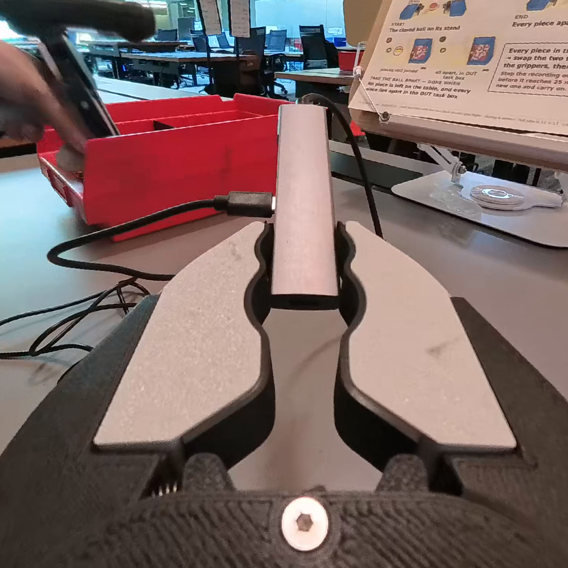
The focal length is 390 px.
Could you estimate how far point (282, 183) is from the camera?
0.14m

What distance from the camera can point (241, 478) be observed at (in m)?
0.19

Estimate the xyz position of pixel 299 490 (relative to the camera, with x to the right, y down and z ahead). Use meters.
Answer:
(0.008, 0.090, 0.183)

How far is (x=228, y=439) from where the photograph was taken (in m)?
0.07

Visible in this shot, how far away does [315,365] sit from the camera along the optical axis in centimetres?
24.7

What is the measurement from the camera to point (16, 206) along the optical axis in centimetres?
47.5

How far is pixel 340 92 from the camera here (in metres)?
2.12

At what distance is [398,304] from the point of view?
0.299 feet

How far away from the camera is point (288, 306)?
0.12m

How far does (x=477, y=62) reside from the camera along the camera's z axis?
35.1 centimetres

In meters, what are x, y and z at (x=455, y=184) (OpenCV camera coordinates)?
(0.237, -0.138, 0.512)

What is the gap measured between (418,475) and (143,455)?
0.140 feet

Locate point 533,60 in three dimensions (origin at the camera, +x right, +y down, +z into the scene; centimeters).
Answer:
(22.4, -20.0, 31.9)
